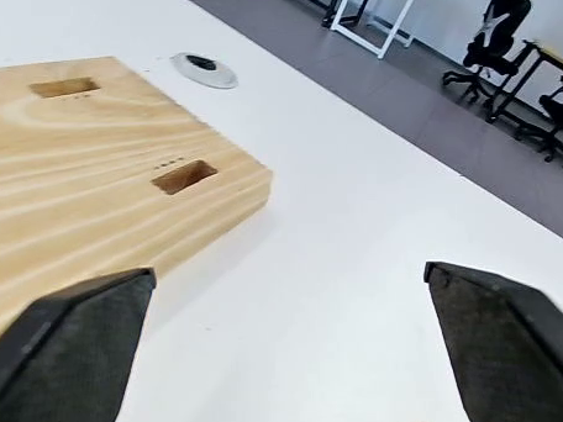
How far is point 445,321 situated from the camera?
0.291 feet

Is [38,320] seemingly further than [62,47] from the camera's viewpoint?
No

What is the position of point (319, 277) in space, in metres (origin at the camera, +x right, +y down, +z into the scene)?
(0.020, 0.036, 0.198)

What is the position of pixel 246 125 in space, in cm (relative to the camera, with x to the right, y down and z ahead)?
(-2.6, -6.4, 29.0)

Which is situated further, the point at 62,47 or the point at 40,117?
the point at 62,47

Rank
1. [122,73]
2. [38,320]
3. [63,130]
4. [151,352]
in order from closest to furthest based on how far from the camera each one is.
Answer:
1. [38,320]
2. [151,352]
3. [63,130]
4. [122,73]

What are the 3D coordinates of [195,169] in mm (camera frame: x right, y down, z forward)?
(-47, -22, 209)

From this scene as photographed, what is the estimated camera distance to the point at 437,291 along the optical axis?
94mm

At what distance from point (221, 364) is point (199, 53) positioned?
0.292 m

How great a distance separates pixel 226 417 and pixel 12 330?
9.2 centimetres

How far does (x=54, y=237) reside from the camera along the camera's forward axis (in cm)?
14.2

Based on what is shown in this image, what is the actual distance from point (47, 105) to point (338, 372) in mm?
191

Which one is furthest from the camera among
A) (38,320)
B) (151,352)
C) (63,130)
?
(63,130)

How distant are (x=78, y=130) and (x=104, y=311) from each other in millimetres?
144

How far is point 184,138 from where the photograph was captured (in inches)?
8.55

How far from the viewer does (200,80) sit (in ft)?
1.036

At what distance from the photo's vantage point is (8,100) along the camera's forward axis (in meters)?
0.189

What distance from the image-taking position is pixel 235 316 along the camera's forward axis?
0.530 feet

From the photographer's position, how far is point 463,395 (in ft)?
0.258

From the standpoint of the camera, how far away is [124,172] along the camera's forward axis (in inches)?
7.14

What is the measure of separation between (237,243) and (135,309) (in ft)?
0.332

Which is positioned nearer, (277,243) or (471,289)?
(471,289)

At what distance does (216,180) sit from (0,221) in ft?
0.305
